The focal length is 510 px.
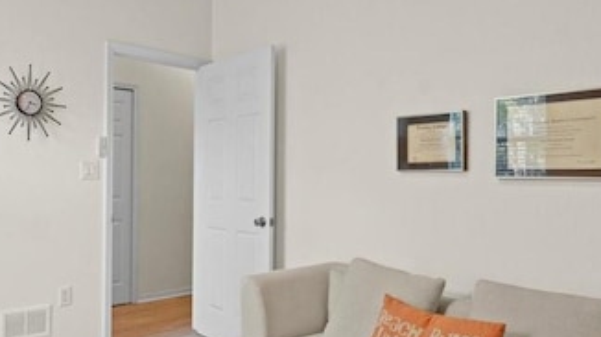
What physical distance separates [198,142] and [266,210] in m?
0.93

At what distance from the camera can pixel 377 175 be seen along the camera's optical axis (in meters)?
2.97

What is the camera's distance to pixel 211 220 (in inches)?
149

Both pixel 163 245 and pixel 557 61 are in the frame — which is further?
pixel 163 245

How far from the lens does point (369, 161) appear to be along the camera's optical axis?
3005mm

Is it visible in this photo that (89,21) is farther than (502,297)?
Yes

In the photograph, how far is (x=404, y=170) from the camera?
9.30ft

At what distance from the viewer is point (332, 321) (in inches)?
96.7

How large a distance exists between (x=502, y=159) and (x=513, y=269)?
19.3 inches

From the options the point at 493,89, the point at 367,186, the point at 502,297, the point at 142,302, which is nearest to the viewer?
the point at 502,297

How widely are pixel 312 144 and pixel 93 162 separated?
1.45 m

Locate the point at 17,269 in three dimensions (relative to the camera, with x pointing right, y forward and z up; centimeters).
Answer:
(-173, 286, -62)

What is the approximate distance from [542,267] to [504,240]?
19cm

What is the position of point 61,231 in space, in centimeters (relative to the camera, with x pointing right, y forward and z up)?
(-154, 308, -40)

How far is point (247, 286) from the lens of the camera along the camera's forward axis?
2556mm

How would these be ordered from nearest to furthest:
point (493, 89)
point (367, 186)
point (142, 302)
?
1. point (493, 89)
2. point (367, 186)
3. point (142, 302)

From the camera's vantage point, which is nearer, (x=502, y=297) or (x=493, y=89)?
(x=502, y=297)

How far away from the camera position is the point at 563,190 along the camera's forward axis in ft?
7.63

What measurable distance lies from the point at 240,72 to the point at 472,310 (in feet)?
7.14

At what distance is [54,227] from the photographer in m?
3.05

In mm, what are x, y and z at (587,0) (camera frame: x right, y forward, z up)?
(1096, 2297, 655)

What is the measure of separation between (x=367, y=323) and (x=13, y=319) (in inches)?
82.4

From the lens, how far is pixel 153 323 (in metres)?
4.14
